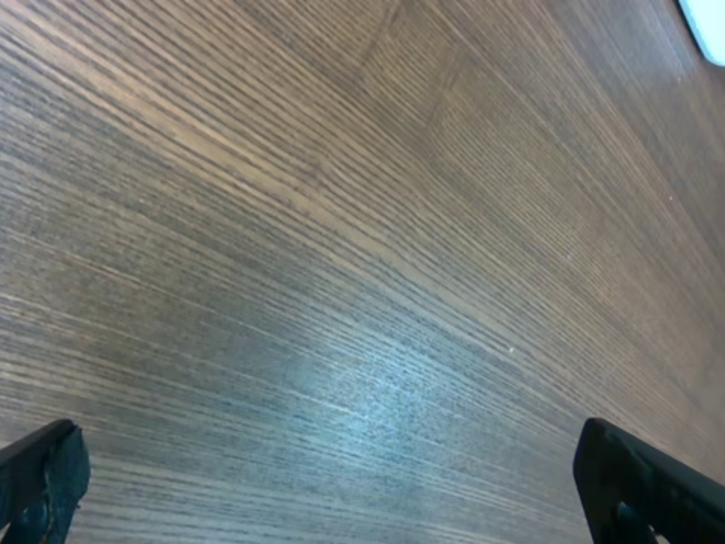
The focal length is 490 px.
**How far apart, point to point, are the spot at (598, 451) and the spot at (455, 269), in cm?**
approximately 12.4 centimeters

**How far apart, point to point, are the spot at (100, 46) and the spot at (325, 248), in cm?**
approximately 8.8 centimeters

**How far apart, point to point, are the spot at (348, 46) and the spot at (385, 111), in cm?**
approximately 2.6 centimeters

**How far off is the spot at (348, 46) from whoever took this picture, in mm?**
approximately 167 millimeters

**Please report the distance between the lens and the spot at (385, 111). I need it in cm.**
approximately 17.9 centimeters

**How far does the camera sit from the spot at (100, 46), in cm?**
approximately 12.2 centimeters

